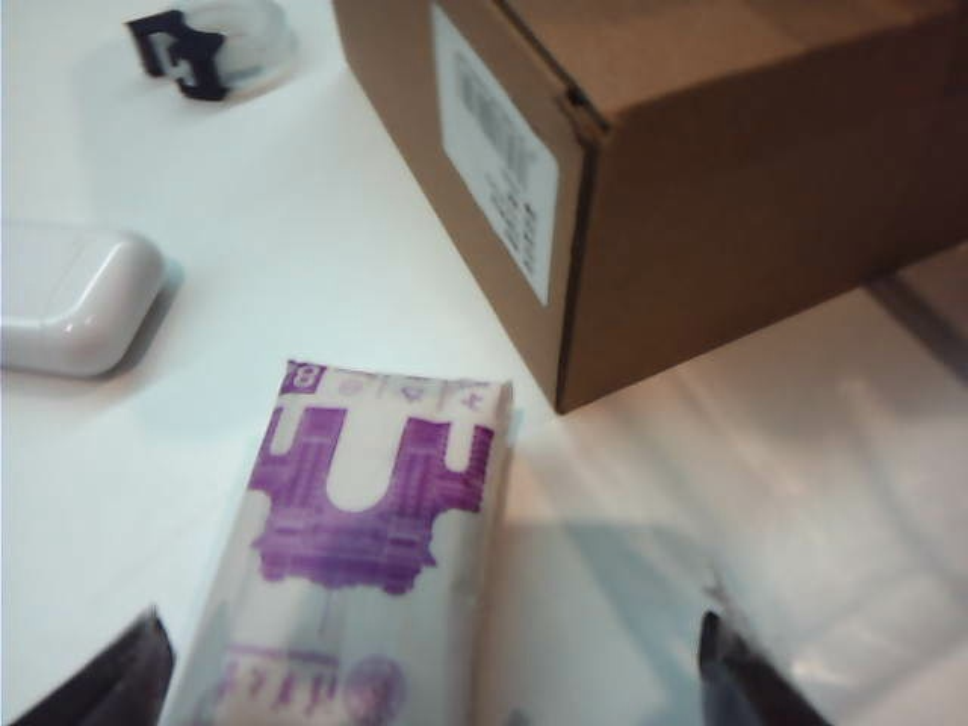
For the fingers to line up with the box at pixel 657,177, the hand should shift 1.4 in to the right.
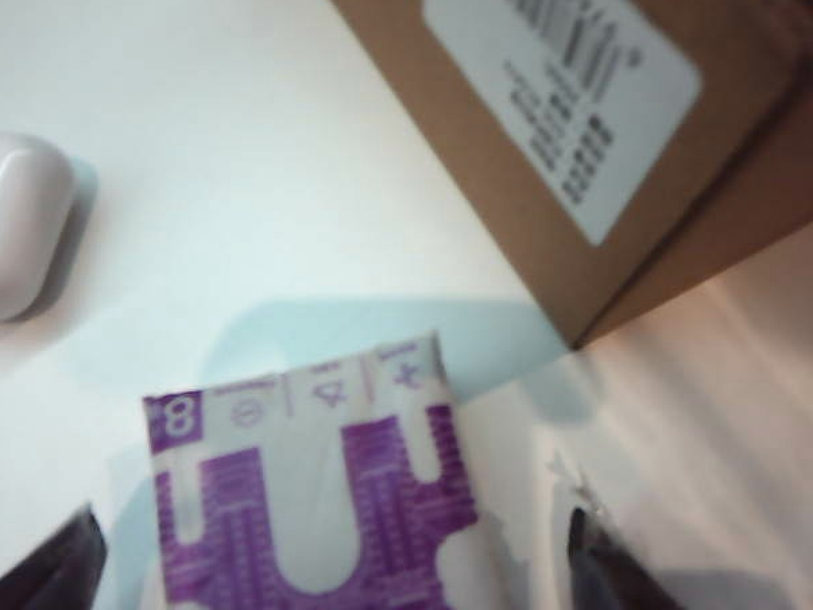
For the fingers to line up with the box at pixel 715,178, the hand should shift 1.8 in to the right.
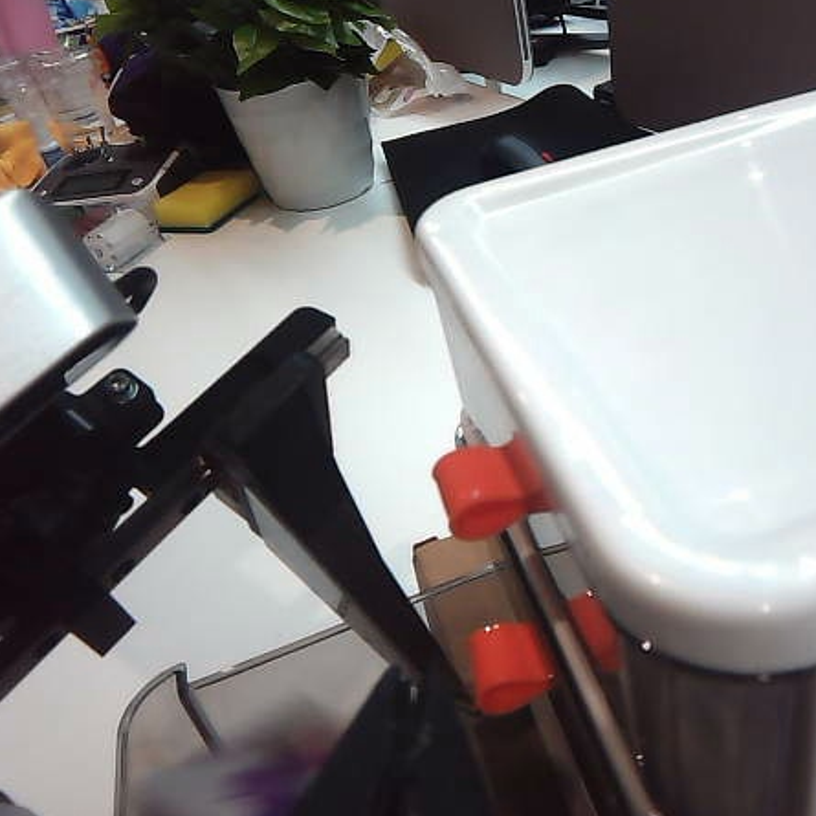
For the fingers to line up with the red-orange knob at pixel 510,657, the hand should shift 0.4 in to the right.
